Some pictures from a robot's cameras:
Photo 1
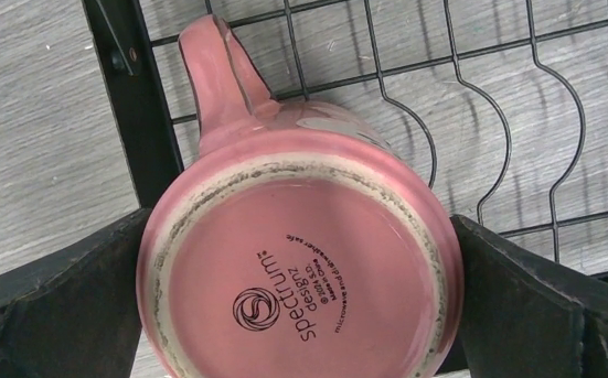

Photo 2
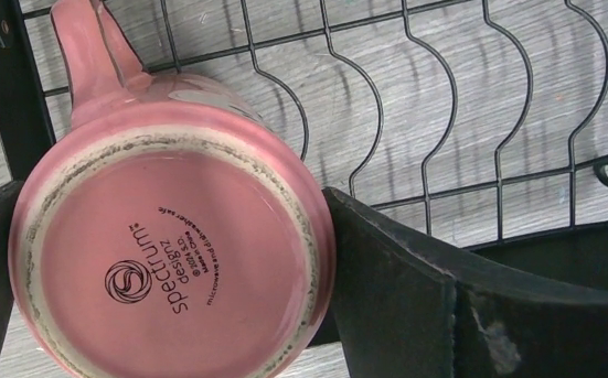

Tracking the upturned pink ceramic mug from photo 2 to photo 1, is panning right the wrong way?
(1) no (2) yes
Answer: 1
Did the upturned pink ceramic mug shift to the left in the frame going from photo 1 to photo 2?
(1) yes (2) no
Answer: 1
